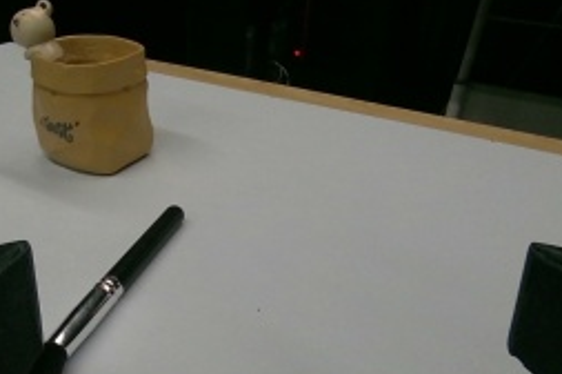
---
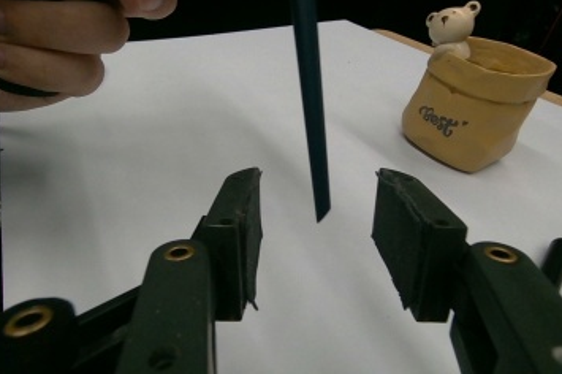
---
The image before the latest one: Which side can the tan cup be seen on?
left
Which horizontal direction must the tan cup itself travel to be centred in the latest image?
left
